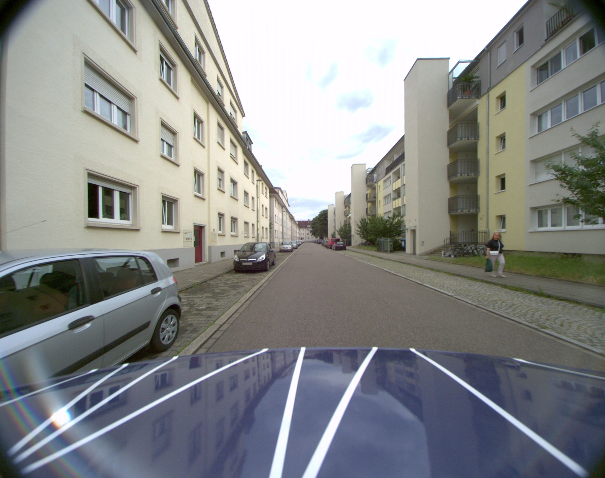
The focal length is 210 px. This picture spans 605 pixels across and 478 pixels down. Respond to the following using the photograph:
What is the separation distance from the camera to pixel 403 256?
18301mm

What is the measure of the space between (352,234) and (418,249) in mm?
33191

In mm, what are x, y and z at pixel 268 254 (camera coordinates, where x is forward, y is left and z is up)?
(11170, 1847, -708)

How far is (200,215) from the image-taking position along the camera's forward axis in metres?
12.1

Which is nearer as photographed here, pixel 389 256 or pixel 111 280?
pixel 111 280

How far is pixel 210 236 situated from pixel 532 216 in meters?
19.3

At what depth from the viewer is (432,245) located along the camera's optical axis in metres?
17.5

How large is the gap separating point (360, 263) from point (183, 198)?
11546mm

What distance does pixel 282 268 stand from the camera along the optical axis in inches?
488

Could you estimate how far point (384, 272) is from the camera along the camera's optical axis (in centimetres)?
1079

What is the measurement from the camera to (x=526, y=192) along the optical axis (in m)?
12.8

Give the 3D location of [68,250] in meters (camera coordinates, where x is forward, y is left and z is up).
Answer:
(5.27, 5.84, -0.24)

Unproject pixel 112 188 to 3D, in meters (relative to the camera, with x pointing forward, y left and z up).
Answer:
(6.65, 5.99, 1.67)

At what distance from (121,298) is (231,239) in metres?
14.1

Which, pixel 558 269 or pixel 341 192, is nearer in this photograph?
pixel 558 269

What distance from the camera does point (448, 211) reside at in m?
17.4

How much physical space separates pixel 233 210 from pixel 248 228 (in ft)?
18.3

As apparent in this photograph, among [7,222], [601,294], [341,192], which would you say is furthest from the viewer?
[341,192]

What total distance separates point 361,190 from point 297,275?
1402 inches

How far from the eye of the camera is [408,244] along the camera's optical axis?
1940 centimetres

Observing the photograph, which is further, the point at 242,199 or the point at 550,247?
the point at 242,199

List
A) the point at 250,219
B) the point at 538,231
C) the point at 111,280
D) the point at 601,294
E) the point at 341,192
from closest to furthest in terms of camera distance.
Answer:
the point at 111,280 → the point at 601,294 → the point at 538,231 → the point at 250,219 → the point at 341,192

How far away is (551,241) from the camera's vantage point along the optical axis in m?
11.5
